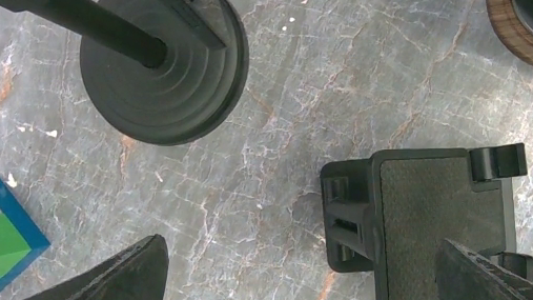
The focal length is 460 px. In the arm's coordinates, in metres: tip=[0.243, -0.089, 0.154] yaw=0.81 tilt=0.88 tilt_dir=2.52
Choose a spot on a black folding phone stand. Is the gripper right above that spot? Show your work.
Black folding phone stand: pixel (410, 197)
Going straight down, the gripper lands at: (336, 223)
Offset right in the picture ≈ 0.037 m
Offset up in the picture ≈ 0.016 m
Picture right, in the arm's axes = (cos(yaw), sin(yaw)) = (cos(0.81), sin(0.81)) = (0.689, 0.724)
Picture up, in the arm's axes = (-sin(yaw), cos(yaw)) = (-0.724, 0.689)
Move = offset right × picture right + offset up × picture up = 0.037 × (0.689, 0.724) + 0.016 × (-0.724, 0.689) = (0.014, 0.038) m
Goal = tip + move = (0.243, -0.089) + (0.014, 0.038) = (0.257, -0.051) m
Distance to move = √(0.014² + 0.038²) = 0.040 m
Lined up (within 0.02 m)? 0.040 ≥ 0.02, so no
